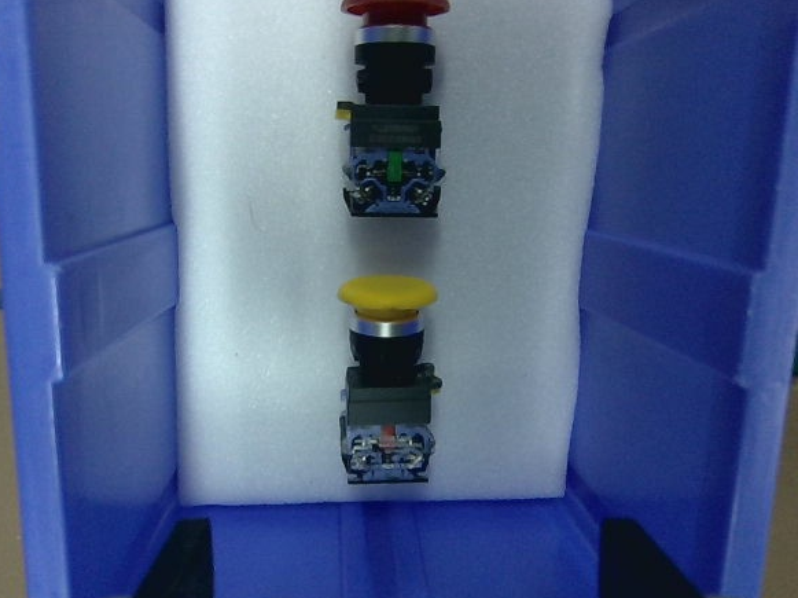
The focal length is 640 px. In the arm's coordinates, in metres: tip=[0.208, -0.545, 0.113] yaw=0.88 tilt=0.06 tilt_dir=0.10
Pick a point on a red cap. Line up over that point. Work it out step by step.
Red cap: pixel (396, 4)
Going straight down, the gripper lands at: (387, 419)
Offset right in the picture ≈ 0.006 m
Offset up in the picture ≈ 0.146 m
Picture right, in the arm's axes = (cos(yaw), sin(yaw)) = (cos(0.88), sin(0.88)) = (0.637, 0.771)
Picture up, in the arm's axes = (-sin(yaw), cos(yaw)) = (-0.771, 0.637)
Move = offset right × picture right + offset up × picture up = 0.006 × (0.637, 0.771) + 0.146 × (-0.771, 0.637) = (-0.109, 0.098) m
New position = tip + move = (0.208, -0.545) + (-0.109, 0.098) = (0.099, -0.447) m
Length of the move = √((-0.109)² + 0.098²) = 0.147 m
Lined up to begin with (within 0.02 m)? 0.147 ≥ 0.02, so no
